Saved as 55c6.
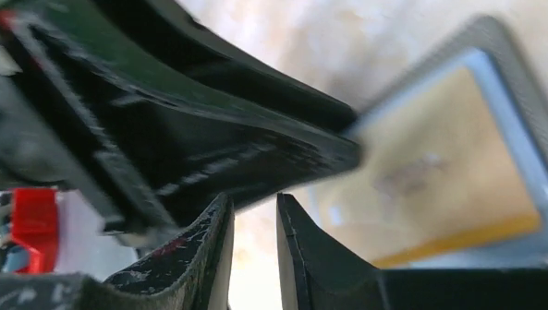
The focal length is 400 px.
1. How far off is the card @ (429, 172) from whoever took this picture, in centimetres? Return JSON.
{"estimate_cm": 14.9}
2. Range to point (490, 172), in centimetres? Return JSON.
{"estimate_cm": 13.1}
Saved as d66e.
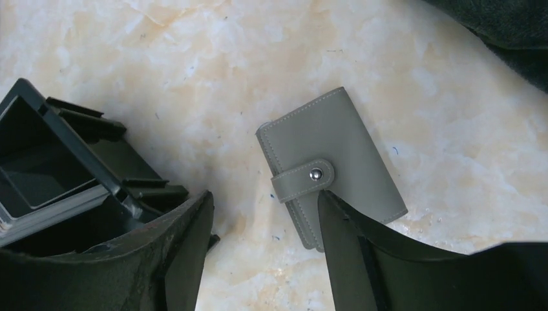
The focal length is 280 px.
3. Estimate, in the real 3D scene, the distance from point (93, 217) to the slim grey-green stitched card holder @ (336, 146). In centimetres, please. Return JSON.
{"estimate_cm": 23.5}
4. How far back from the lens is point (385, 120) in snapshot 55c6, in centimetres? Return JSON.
{"estimate_cm": 16.8}
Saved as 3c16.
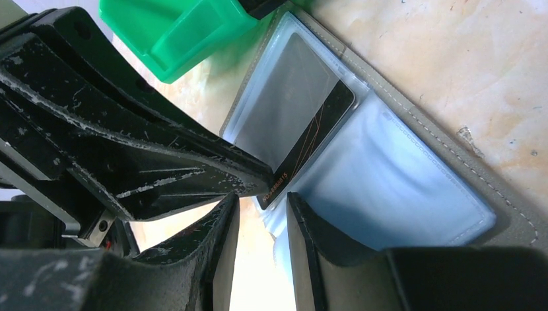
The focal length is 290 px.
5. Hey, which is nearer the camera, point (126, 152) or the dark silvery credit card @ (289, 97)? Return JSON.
{"estimate": "point (126, 152)"}
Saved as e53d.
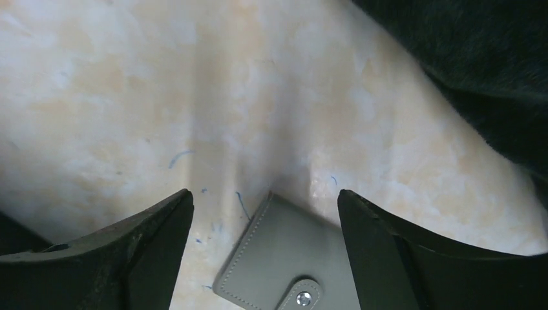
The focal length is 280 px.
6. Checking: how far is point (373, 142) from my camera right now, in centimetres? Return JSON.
{"estimate_cm": 19.9}
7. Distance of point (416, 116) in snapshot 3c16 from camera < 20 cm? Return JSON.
{"estimate": true}
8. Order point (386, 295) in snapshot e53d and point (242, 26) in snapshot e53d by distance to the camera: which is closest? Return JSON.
{"estimate": "point (386, 295) in snapshot e53d"}
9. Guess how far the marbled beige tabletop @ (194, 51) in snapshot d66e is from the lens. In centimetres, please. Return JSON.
{"estimate_cm": 25.9}
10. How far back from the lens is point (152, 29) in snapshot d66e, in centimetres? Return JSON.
{"estimate_cm": 27.1}
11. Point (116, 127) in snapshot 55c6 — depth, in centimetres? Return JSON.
{"estimate_cm": 13.6}
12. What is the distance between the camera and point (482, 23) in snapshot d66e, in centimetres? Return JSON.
{"estimate_cm": 15.8}
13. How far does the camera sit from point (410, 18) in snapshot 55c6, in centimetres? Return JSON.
{"estimate_cm": 16.3}
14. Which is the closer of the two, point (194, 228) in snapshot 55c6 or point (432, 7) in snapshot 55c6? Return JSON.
{"estimate": "point (194, 228) in snapshot 55c6"}
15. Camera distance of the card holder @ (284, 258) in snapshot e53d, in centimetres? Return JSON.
{"estimate_cm": 17.9}
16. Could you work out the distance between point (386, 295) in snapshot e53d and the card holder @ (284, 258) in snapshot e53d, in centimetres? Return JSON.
{"estimate_cm": 9.6}
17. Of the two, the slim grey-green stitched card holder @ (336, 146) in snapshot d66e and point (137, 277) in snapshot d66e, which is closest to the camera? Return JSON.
{"estimate": "point (137, 277) in snapshot d66e"}
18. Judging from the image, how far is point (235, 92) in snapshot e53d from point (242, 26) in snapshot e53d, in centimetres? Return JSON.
{"estimate_cm": 4.4}
